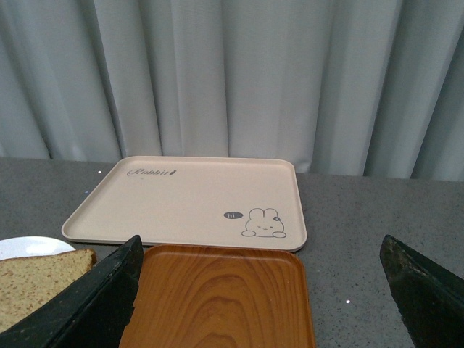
from the fingertips, is the plate at column 18, row 246 under 1 meter away
yes
